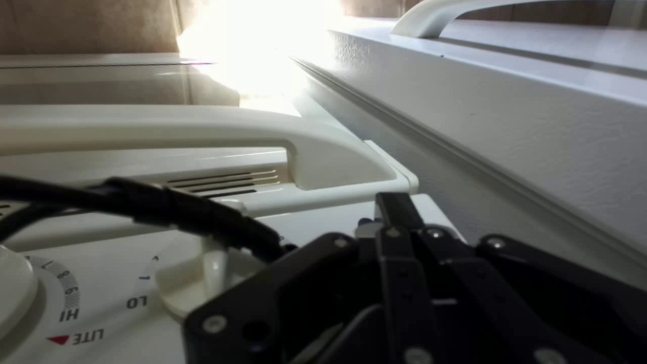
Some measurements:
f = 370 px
* **estimated depth of the spot at (156, 44) (millimeters):** 857
* **camera proximity the round cream knob seen at (215, 278) vs the oven-door handle seen at (328, 151):** round cream knob
* **the refrigerator seen at (505, 141) depth value (millimeters):** 194
* **which nearer the spot at (73, 232) vs the white control panel seen at (137, 331):** white control panel seen at (137, 331)
* **the refrigerator seen at (505, 141) / the round cream knob seen at (215, 278) distance (millimeters):** 158
* **closer to camera (the spot at (532, 138) vs the spot at (478, 61)):** spot at (532, 138)
* **the spot at (292, 63) vs the spot at (550, 71) nearer camera:** spot at (550, 71)
